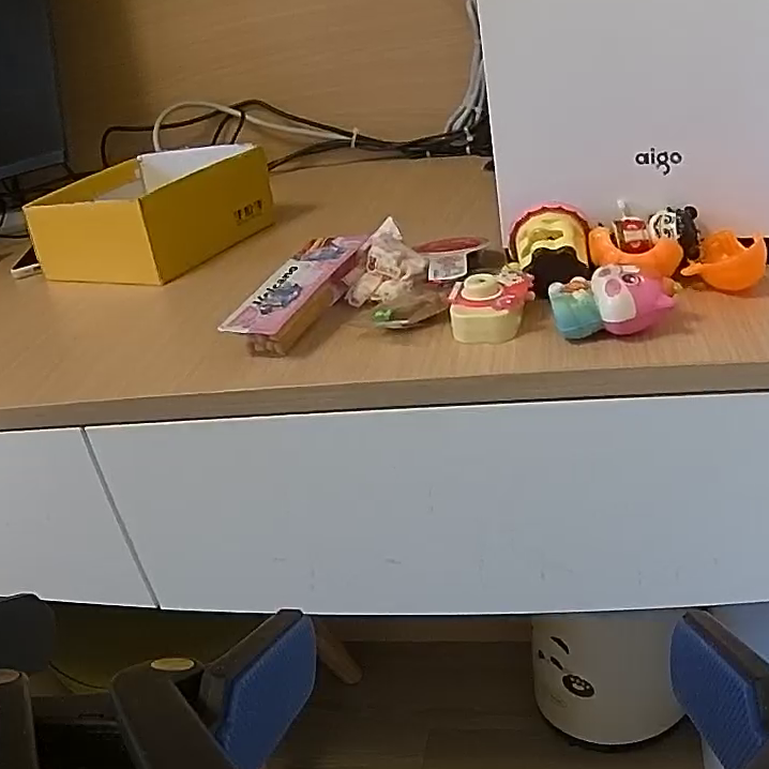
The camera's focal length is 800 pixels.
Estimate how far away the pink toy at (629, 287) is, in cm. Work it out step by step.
True size ~ 3.7 cm
Endpoints: (622, 265), (643, 329)
Apparent size = sqrt((643 - 622)**2 + (329 - 265)**2) = 67 px
Depth = focal length * true size / apparent size = 800 * 3.7 / 67 = 44.2 cm
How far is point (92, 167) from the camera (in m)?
0.91
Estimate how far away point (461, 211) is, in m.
0.68
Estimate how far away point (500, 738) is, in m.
1.12
